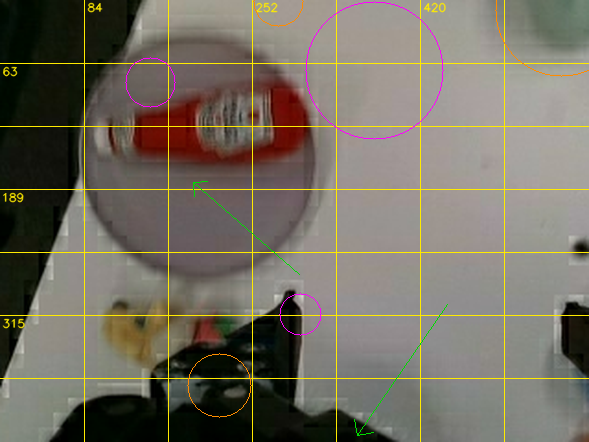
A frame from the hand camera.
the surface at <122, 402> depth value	99 millimeters
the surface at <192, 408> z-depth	106 millimeters
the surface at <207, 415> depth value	103 millimeters
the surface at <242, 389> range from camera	104 millimeters
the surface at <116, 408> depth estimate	98 millimeters
